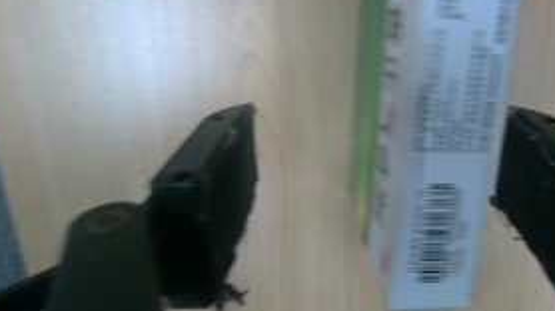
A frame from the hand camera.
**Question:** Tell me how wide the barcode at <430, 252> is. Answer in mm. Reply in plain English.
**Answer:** The physical width of the barcode at <430, 252> comes out to 12 mm.

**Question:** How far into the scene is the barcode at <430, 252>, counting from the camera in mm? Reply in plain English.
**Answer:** Looking through the camera, the barcode at <430, 252> is about 140 mm away.

